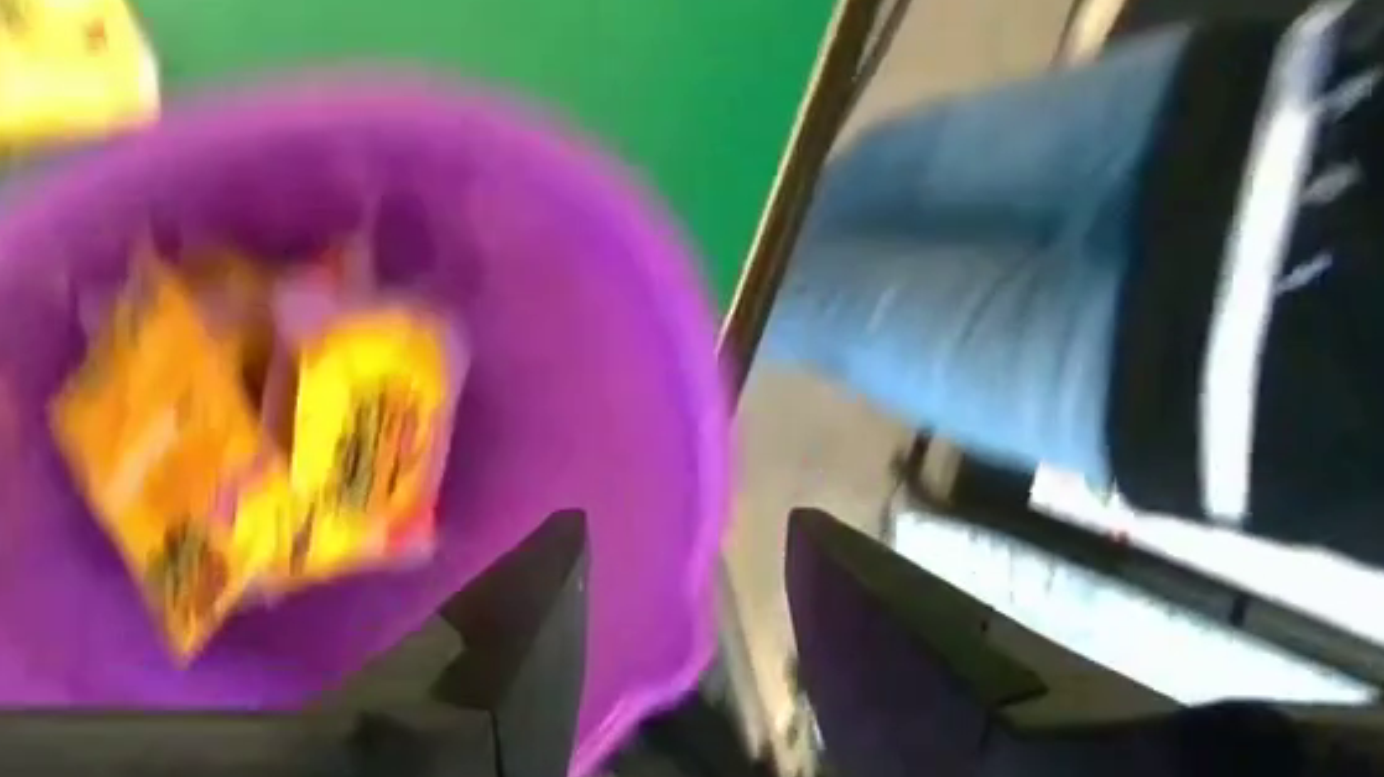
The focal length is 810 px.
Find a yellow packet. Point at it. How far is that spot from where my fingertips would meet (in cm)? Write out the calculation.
Where the fingertips would meet: at (698, 550), depth ≈ 11.0 cm
Yellow packet: at (177, 463), depth ≈ 17.9 cm
Forward = object depth - fingertip depth = 17.9 - 11.0 = 6.9 cm
Right of the fingertips ≈ -11.1 cm
Down from the fingertips ≈ -0.7 cm
Distance = sqrt(forward^2 + right^2 + down^2) = sqrt(6.9^2 + (-11.1)^2 + (-0.7)^2) = 13.1 cm
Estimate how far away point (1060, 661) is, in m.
0.065
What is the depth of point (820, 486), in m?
1.819
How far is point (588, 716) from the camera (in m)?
0.200
